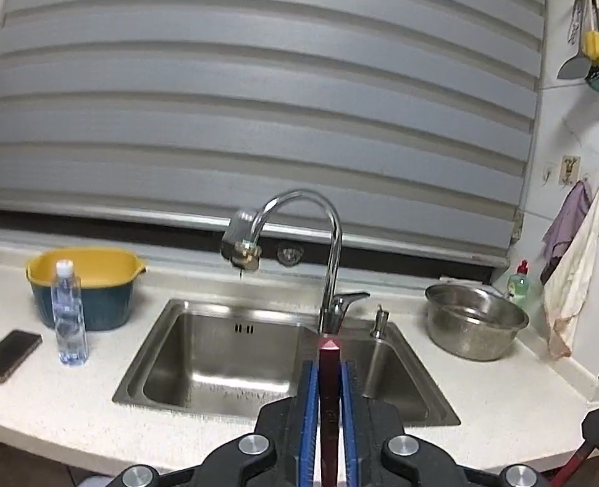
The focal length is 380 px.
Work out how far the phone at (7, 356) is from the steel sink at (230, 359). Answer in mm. 539
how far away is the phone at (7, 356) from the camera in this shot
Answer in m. 0.505
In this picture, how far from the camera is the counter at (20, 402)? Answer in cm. 42.7
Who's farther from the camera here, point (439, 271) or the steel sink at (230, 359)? point (439, 271)
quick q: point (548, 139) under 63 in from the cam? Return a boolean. True
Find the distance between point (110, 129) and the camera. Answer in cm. 88.4
